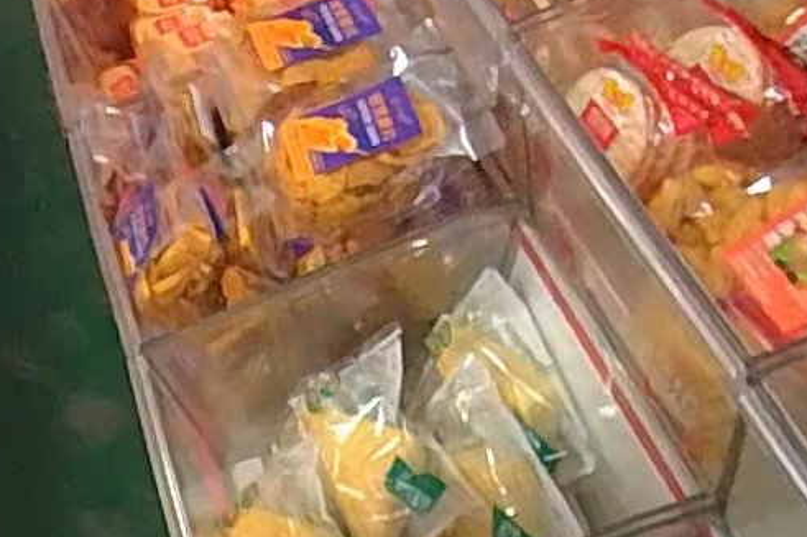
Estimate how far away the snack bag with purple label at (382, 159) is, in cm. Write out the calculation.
Endpoints: (274, 186), (463, 120)
True span: about 13.7 cm
Span in pixels = sqrt((463 - 274)^2 + (186 - 120)^2) = 200 px
Focal length: about 1030 px
Distance from the camera = focal length * true span / span in pixels = 1030 * 13.7 / 200 = 70.6 cm
